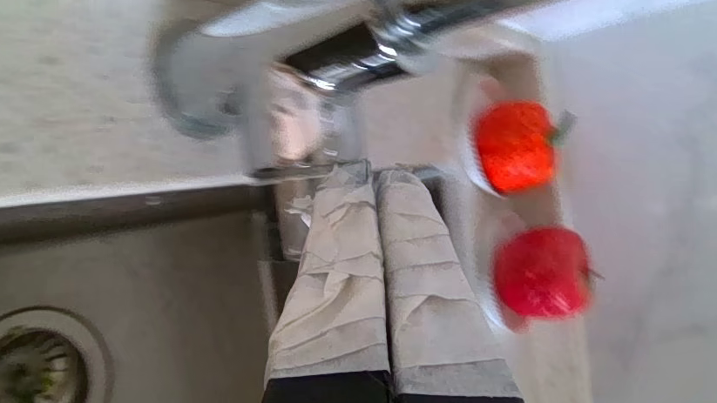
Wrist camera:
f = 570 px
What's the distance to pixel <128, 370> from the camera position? 0.430 m
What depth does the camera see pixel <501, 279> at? 0.477 m
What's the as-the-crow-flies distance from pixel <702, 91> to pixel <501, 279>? 0.217 m
